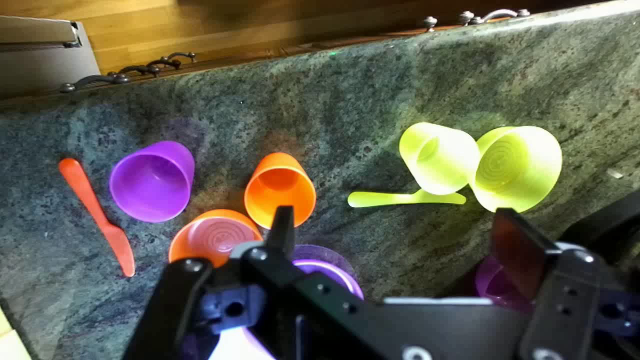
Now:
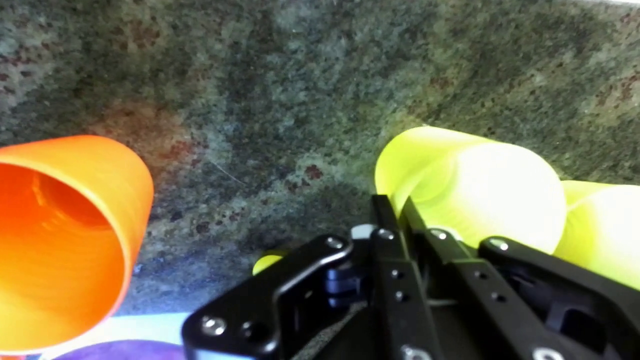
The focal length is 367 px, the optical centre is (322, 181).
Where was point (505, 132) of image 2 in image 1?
[459, 110]
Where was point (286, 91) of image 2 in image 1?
[349, 116]
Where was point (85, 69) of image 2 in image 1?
[268, 127]
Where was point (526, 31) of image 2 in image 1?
[458, 61]
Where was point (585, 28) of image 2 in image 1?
[490, 51]
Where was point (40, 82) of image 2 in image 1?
[253, 136]
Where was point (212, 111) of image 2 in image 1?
[319, 132]
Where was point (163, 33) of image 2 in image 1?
[296, 105]
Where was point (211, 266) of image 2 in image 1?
[328, 201]
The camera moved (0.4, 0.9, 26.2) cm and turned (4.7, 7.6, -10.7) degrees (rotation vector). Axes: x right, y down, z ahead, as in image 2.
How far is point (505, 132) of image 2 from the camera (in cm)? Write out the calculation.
Same point in image 1: (459, 110)
Lens distortion: small
Corrected for the turn = (459, 110) rotated by (-4.7, -7.6, 10.7) degrees = (412, 164)
Disparity in x = 412 − 505 = -93 px
Pixels from centre = 412 − 322 = 90 px
Depth = (focal length × move right − pixels from centre × move ahead) ÷ disparity = (367 × 0.4 − 90 × 26.2) ÷ (-93) = (146.8 − 2358) ÷ (-93) = -2211.2 ÷ (-93) = 23.8 cm
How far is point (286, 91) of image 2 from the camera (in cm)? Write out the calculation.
Same point in image 1: (349, 116)
Lens distortion: small
Corrected for the turn = (349, 116) rotated by (-4.7, -7.6, 10.7) degrees = (309, 148)
Disparity in y = 148 − 91 = 57 px
Pixels from centre = 148 − 181 = -33 px
Depth = (focal length × move down − pixels from centre × move ahead) ÷ disparity = (367 × 0.9 − (-33) × 26.2) ÷ 57 = (330.3 − (-864.6)) ÷ 57 = 1194.9 ÷ 57 = 21.0 cm
